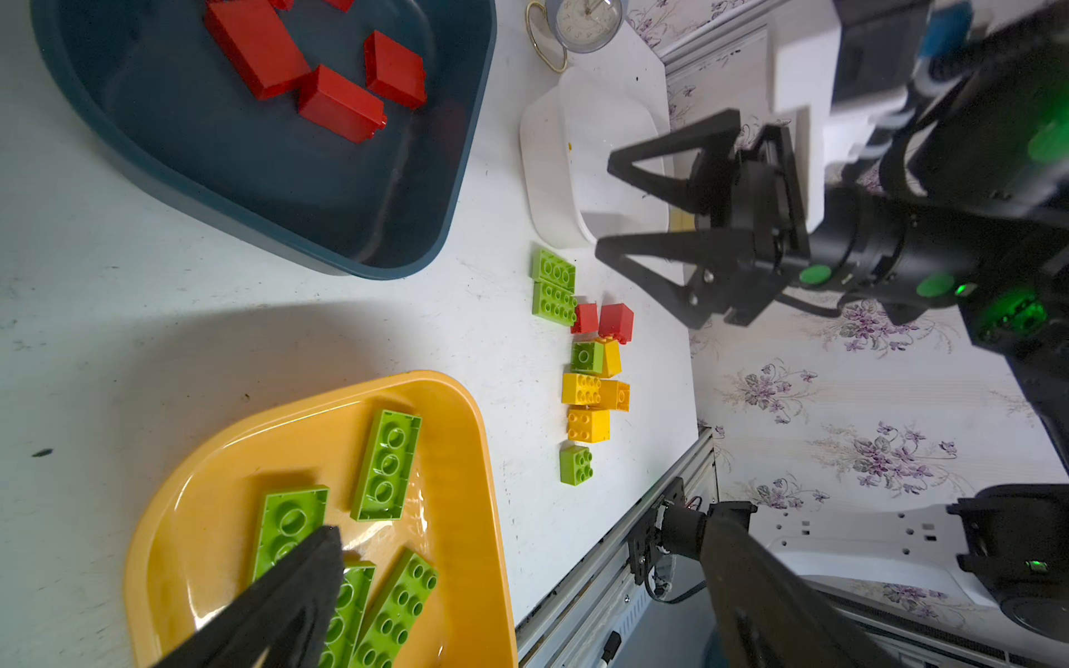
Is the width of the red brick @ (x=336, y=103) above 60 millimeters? no
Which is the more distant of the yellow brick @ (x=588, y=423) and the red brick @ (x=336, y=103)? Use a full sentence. Between the yellow brick @ (x=588, y=423) and the red brick @ (x=336, y=103), the more distant from the lens is the yellow brick.
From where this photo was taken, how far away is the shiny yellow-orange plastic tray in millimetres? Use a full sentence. The estimated depth of the shiny yellow-orange plastic tray from the camera is 219 millimeters.
